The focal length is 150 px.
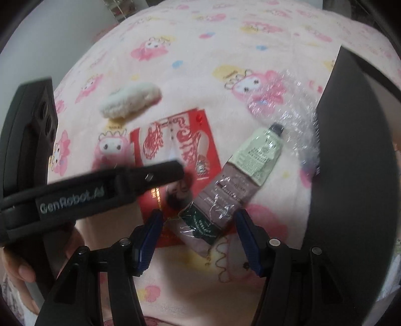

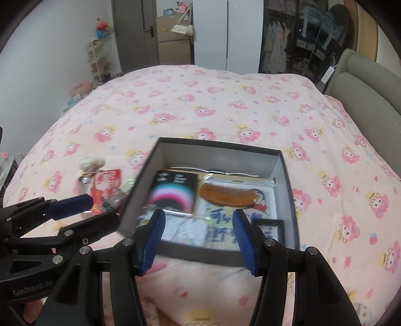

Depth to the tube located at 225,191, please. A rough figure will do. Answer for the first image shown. Roughly 123 mm.
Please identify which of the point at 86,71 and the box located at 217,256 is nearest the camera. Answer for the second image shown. I'd say the box located at 217,256.
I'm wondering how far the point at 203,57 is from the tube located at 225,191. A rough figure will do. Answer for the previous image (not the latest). Roughly 206 mm in a straight line.
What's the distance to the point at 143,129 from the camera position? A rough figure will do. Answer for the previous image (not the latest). About 173 mm from the camera.
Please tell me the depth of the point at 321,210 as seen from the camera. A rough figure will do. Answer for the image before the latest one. About 95 mm from the camera.
